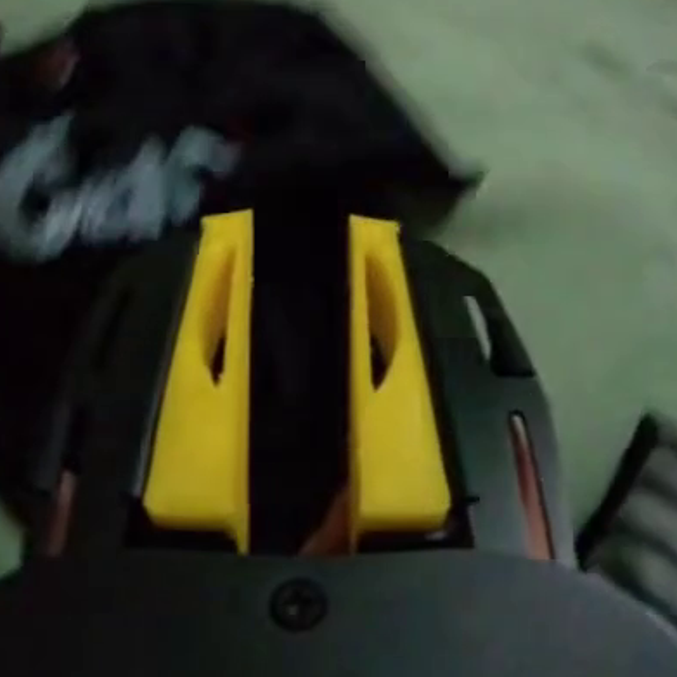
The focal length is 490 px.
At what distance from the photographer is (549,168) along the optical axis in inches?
18.98

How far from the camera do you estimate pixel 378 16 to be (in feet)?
1.610

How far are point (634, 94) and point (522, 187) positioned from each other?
1.040 ft

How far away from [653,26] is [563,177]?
1.650 ft

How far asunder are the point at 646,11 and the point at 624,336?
677 millimetres

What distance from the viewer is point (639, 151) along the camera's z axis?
0.530m

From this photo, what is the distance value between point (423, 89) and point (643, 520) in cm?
45.7

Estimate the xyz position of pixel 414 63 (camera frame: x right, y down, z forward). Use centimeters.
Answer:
(8.9, -30.4, 48.2)

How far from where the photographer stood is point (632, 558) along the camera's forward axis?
1.014ft

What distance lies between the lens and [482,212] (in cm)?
44.6

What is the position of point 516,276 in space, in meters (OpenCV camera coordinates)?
(0.167, -0.054, 0.437)

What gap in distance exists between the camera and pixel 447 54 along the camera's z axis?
0.499 metres

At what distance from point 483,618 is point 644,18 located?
3.237 ft

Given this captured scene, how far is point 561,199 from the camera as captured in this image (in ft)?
1.554

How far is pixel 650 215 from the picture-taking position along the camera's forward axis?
500mm

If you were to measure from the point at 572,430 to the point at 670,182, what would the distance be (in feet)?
1.224

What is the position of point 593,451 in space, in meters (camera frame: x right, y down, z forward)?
(0.226, 0.108, 0.406)

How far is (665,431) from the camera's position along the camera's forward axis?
0.337m
